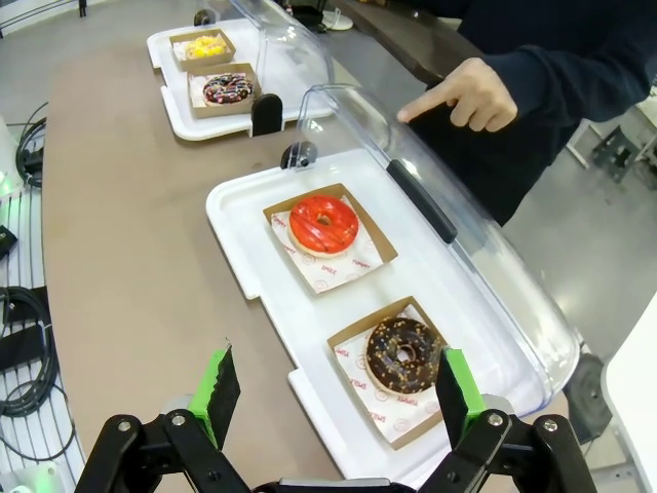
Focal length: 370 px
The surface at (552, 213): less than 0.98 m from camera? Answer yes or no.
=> No.
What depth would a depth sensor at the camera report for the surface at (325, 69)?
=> Roughly 0.594 m.
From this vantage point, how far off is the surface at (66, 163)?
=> Roughly 0.508 m.
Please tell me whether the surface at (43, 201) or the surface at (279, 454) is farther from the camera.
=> The surface at (43, 201).
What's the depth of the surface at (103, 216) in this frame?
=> Roughly 0.472 m.
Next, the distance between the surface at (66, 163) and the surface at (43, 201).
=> Roughly 0.085 m.
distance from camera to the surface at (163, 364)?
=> Roughly 0.388 m.
